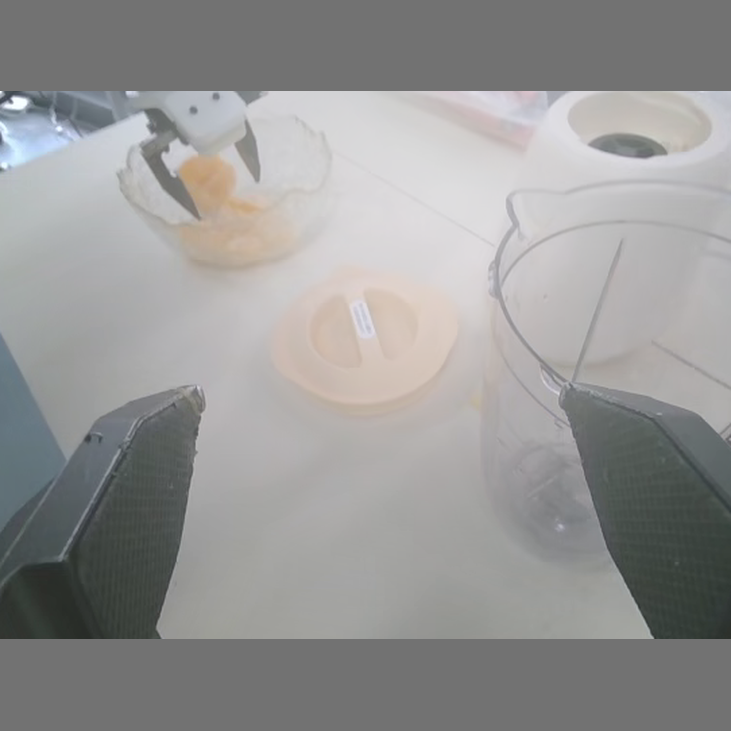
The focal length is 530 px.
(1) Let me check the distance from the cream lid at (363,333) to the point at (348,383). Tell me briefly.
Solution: Somewhere around 3.9 cm.
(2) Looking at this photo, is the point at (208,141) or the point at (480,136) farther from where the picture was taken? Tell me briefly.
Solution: The point at (480,136) is further away.
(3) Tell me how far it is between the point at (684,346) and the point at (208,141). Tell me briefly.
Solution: Around 37.0 cm.
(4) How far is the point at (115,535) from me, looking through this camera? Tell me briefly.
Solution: It's about 6.2 cm away.
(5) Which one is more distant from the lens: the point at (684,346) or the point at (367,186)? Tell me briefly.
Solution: It's the point at (367,186).
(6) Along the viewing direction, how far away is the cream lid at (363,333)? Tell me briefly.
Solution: Approximately 37.8 cm.
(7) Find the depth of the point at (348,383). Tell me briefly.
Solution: Roughly 36.2 cm from the viewpoint.
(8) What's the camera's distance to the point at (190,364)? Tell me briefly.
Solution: Approximately 40.5 cm.
